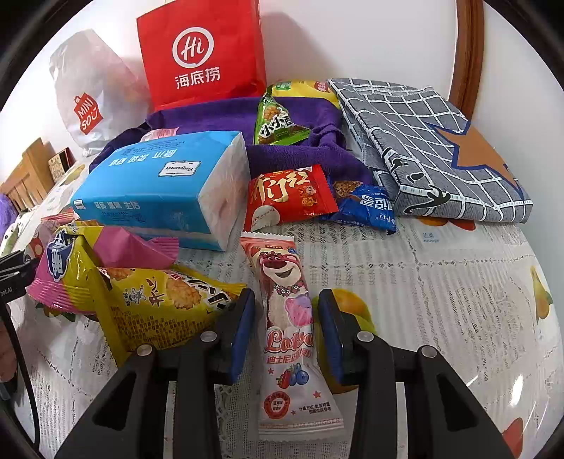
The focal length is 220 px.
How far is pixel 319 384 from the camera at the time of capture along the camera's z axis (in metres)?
0.080

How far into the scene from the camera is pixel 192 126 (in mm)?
319

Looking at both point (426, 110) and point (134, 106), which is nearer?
point (426, 110)

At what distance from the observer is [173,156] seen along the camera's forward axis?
0.422 ft

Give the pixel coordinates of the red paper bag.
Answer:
[201, 53]

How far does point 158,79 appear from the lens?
0.916 feet

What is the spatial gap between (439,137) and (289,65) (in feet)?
1.109

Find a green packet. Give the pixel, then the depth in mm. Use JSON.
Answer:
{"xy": [279, 122], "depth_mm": 216}

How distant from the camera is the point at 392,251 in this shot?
0.147 metres

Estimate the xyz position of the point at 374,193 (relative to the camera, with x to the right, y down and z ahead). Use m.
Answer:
(0.070, -0.037, 0.159)

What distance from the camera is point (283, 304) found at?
10.5cm

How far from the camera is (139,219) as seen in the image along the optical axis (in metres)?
0.125

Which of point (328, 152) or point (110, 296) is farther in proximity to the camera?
point (328, 152)

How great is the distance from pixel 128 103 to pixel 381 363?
53.8cm

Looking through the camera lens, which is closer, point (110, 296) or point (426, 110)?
point (110, 296)

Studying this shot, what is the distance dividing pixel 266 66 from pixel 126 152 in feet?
1.252

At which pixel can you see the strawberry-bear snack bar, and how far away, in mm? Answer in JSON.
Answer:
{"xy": [287, 318], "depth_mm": 100}

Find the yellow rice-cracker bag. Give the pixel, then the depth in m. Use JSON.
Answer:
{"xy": [155, 304], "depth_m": 0.080}

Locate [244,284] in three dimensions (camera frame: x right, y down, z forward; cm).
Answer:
(-2.6, 2.7, 13.0)

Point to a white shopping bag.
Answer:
(92, 92)

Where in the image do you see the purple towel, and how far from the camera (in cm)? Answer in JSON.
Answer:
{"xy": [300, 152], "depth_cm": 17.4}

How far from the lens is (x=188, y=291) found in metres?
0.097

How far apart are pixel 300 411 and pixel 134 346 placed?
0.259ft
